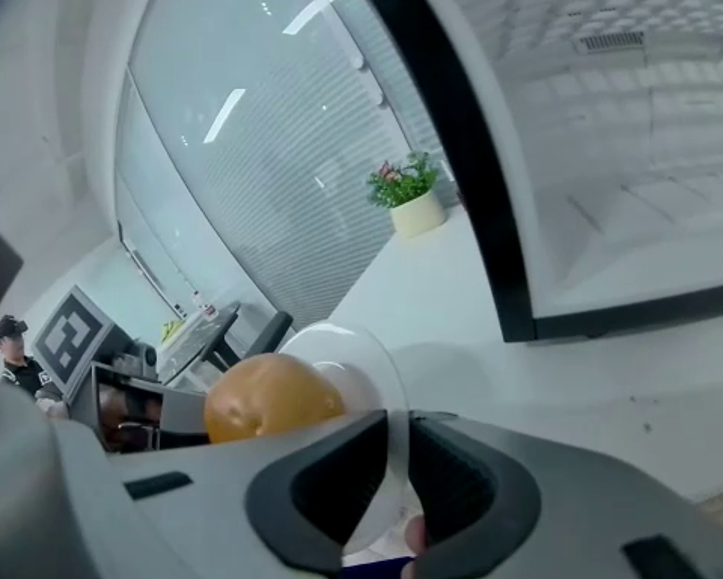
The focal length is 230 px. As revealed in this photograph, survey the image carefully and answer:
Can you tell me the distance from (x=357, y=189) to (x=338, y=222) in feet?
0.495

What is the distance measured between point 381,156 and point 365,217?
205 mm

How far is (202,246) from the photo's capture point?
4.396ft

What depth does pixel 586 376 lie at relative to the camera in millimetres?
98

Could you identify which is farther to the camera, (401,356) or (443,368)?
(401,356)

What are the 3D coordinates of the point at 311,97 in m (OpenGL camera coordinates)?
(-0.161, 0.547, -0.546)

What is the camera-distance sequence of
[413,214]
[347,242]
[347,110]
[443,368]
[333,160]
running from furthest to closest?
[347,242], [333,160], [347,110], [413,214], [443,368]

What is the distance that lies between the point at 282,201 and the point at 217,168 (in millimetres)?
388

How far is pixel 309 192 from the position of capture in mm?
759

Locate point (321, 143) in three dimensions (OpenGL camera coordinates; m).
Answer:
(-0.130, 0.438, -0.629)

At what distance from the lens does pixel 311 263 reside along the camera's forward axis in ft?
3.212

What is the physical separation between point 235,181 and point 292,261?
1.396ft

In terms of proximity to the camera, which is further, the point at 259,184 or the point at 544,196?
the point at 259,184

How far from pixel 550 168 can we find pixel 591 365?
0.429 feet

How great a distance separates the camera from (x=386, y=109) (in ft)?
1.570

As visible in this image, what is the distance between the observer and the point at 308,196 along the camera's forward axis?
0.772m

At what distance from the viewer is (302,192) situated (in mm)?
772

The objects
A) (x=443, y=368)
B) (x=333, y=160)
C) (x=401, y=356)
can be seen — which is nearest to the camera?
(x=443, y=368)

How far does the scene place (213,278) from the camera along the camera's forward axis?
1.542 m

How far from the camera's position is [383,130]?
52.9cm

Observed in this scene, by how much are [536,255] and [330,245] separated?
81.7 centimetres

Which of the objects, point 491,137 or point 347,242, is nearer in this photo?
point 491,137

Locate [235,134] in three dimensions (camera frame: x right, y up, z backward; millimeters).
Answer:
(-489, 577, -731)
